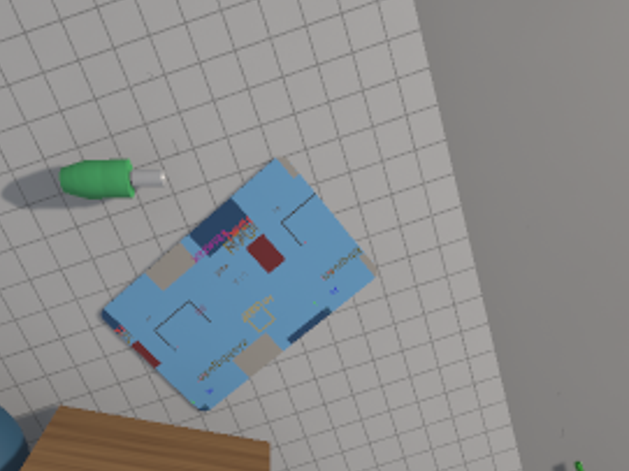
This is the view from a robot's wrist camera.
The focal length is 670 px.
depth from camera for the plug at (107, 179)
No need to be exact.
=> About 216 mm.
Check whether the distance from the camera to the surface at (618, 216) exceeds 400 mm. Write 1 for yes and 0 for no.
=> 0
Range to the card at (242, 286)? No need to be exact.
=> It's roughly 238 mm from the lens.
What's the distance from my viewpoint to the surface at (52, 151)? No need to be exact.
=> The surface at (52, 151) sits about 225 mm away.
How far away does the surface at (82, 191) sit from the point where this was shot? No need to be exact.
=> Its depth is about 217 mm.
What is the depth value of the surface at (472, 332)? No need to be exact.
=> Roughly 248 mm from the viewpoint.
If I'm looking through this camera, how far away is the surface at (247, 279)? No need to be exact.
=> That's 237 mm.
